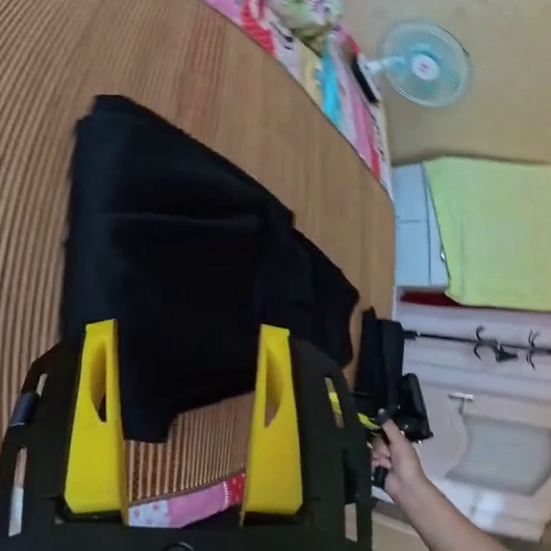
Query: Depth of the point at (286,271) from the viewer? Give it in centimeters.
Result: about 44.1cm
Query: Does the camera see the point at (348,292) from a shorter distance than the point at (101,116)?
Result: no
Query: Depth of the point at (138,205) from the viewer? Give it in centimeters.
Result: about 23.7cm
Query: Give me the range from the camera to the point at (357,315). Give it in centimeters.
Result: about 73.3cm
